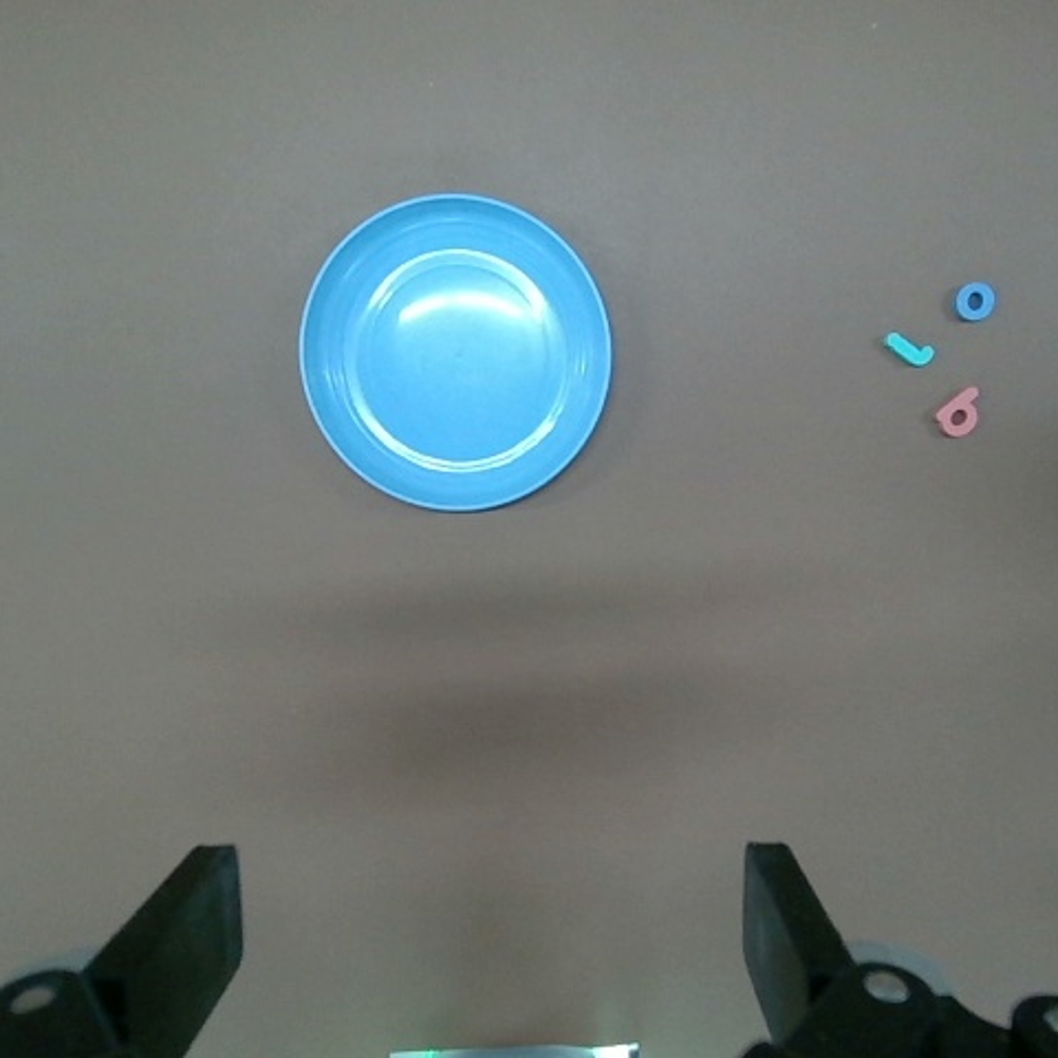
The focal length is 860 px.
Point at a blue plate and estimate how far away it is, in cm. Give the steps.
Pixel: (457, 336)
Endpoints: (455, 195), (455, 510)
Size in pixels = 510 - 195 = 315 px
Physical size: about 19.9 cm
Depth = focal length * physical size / size in pixels = 860 * 19.9 / 315 = 54.3 cm
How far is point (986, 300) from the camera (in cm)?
55.8
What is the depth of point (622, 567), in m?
0.593
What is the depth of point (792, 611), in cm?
60.1
